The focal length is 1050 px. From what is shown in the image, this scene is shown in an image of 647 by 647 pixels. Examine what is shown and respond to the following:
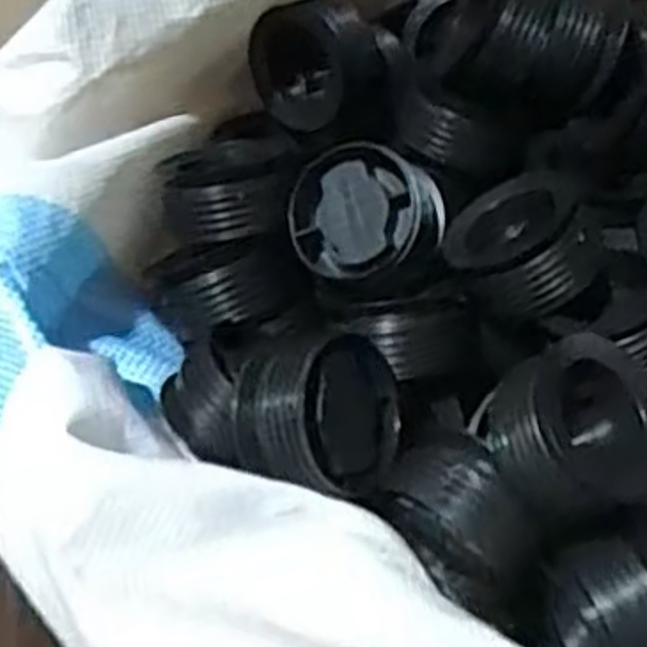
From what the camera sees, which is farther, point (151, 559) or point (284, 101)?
point (284, 101)

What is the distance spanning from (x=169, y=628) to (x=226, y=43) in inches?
11.15

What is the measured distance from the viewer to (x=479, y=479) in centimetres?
37.6

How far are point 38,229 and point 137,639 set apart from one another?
15.1 cm

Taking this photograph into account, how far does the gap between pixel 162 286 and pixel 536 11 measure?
7.75 inches

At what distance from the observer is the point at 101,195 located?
0.42 m

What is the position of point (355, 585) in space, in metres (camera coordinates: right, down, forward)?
(0.011, 0.087, 0.363)

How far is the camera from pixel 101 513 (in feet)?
1.08

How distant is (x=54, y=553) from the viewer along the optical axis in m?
0.32

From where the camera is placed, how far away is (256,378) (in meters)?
0.38

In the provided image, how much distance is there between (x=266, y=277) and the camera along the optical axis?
43.9 cm

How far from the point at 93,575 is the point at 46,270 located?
12.2 cm

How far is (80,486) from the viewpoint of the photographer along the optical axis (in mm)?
328

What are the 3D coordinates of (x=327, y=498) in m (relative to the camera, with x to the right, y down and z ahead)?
(0.002, 0.060, 0.376)

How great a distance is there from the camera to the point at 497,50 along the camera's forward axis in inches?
17.40

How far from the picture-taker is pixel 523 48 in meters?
0.44

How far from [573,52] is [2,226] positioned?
247 mm

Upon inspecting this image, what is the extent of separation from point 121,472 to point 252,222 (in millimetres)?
140

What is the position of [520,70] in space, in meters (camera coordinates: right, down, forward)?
(0.086, -0.111, 0.446)
